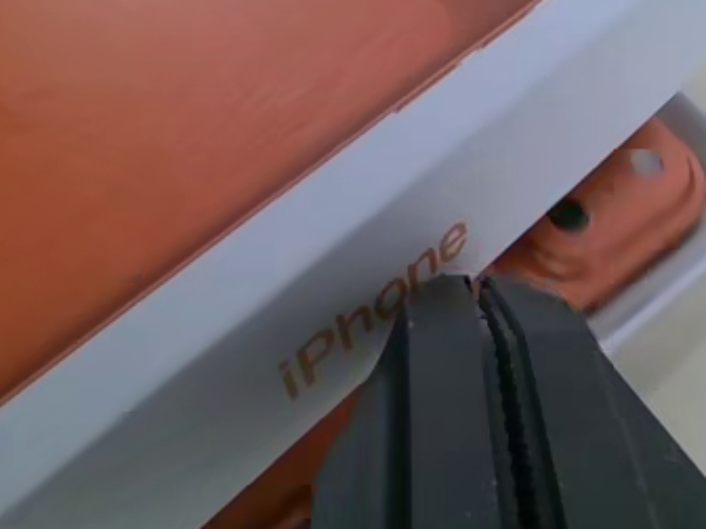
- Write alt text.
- Dark gripper fingers at the side of a white and orange iPhone box.
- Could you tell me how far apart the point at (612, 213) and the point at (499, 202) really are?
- ~46 mm
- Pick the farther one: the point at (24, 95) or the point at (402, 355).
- the point at (24, 95)
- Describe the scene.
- A close-up shows a white box with orange "iPhone" lettering along its side, tilted diagonally across the view. Dark gripper fingers reach in from the bottom and are up against the lettered side. Orange surfaces show on either side of the white edge, and a pale surface is at the right.
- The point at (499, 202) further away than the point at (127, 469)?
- yes
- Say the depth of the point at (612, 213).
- ~141 mm
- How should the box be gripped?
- Gently, by its sides, without crushing it.
